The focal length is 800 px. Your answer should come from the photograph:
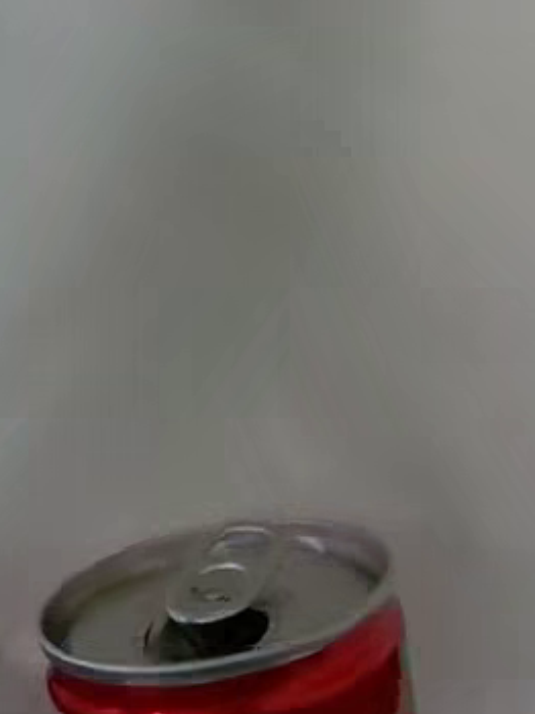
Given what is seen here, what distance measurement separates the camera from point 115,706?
0.308 ft

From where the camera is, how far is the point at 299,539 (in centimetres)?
14.4

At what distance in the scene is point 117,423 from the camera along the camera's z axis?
139 mm

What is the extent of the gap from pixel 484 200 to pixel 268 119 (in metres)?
0.041

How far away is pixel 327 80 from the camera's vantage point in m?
0.141

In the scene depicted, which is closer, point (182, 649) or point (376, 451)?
point (182, 649)

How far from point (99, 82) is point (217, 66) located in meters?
0.020

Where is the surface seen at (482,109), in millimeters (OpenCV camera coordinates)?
(38, -44, 145)

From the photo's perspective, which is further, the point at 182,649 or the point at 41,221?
the point at 41,221

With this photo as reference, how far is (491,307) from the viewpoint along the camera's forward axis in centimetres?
14.8

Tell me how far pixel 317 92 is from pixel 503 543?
9.0 cm

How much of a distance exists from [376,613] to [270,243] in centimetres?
6.7

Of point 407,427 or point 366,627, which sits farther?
point 407,427

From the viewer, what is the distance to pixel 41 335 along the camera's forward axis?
0.446 feet

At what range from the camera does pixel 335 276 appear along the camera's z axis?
14.3cm

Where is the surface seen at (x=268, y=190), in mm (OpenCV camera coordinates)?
(0, -28, 140)

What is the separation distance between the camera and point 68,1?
0.133 m

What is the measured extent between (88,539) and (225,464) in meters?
0.028

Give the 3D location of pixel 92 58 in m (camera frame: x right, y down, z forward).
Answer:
(-0.029, -0.049, 0.134)

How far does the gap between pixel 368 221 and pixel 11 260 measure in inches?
2.43

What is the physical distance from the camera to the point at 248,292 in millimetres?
141
